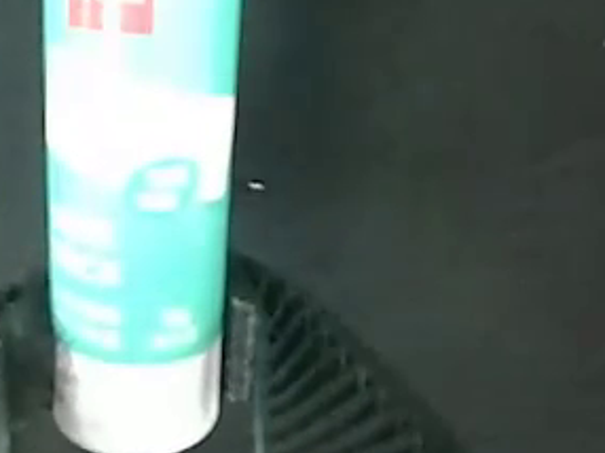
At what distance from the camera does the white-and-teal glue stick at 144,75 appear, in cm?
approx. 9.9 centimetres
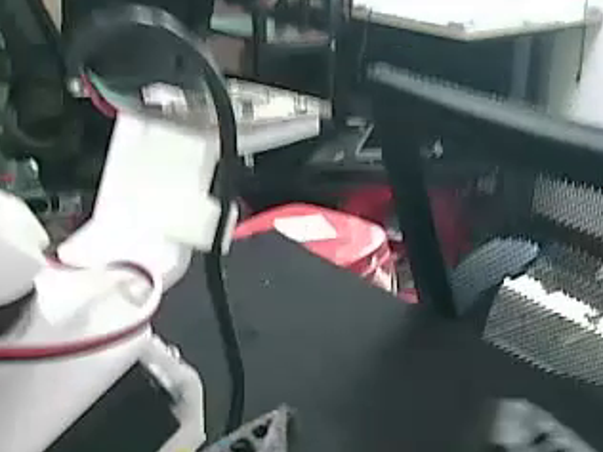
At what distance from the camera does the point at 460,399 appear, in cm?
approx. 53.8 centimetres
